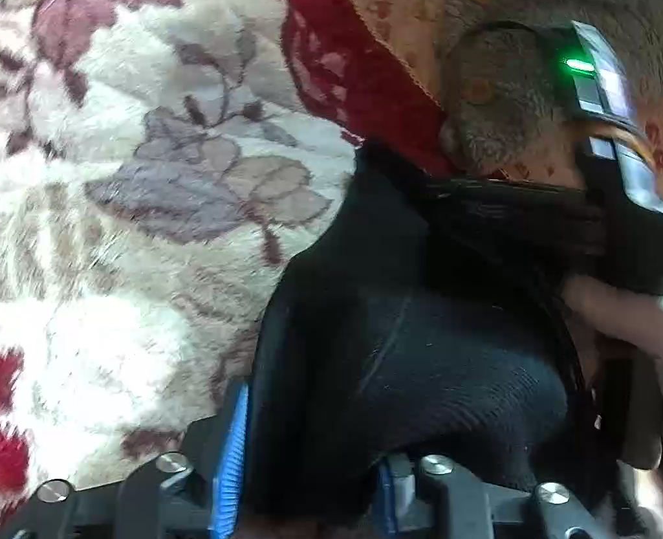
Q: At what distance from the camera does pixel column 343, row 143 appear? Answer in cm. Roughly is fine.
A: about 30 centimeters
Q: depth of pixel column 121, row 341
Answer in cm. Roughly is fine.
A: about 13 centimeters
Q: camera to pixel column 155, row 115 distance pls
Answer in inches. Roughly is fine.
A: about 9 inches
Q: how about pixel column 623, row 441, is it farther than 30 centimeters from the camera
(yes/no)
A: no
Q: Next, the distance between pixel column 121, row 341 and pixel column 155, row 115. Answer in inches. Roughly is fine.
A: about 6 inches
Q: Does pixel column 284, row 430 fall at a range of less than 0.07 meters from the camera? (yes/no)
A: no
